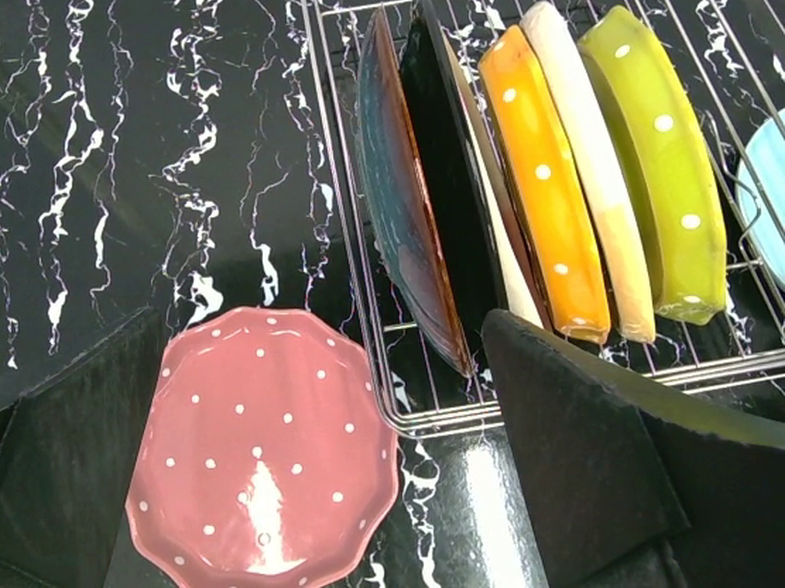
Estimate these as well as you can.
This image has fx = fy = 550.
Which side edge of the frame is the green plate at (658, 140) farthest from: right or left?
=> left
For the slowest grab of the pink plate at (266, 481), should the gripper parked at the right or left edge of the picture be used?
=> right
